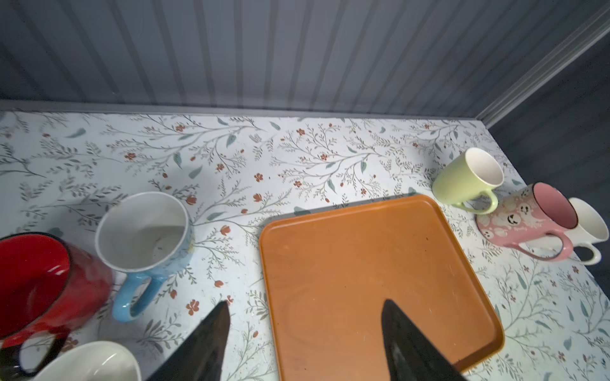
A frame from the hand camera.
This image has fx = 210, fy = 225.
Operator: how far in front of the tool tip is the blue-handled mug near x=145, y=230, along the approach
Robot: 0.162 metres
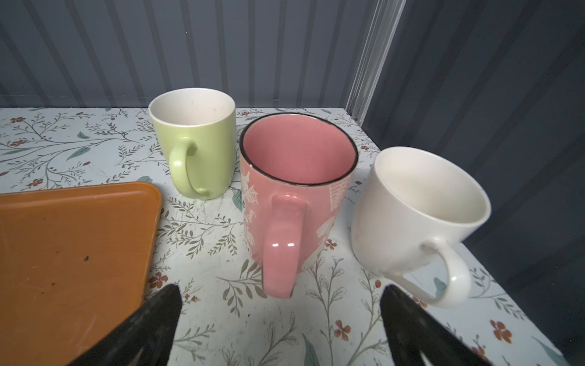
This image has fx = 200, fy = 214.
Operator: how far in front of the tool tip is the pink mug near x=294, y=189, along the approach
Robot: 0.043 metres
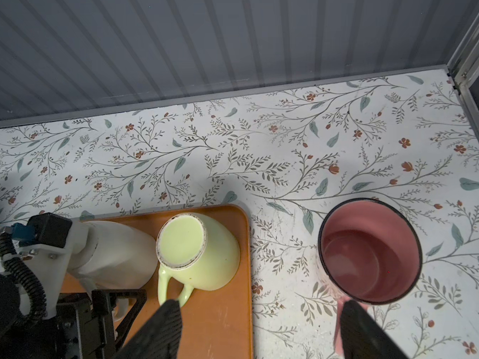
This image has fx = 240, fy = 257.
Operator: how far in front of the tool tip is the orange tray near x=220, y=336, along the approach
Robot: 0.122 metres
